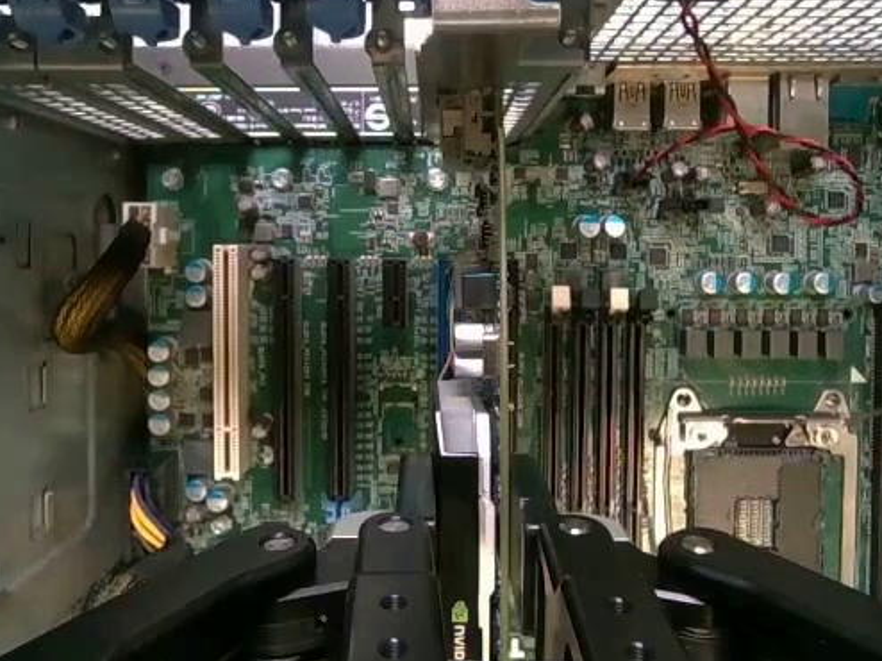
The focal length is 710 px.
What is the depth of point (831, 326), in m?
0.261
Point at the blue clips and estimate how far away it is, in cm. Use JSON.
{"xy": [111, 6], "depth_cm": 14.3}
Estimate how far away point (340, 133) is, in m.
0.248
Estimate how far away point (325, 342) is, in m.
0.266
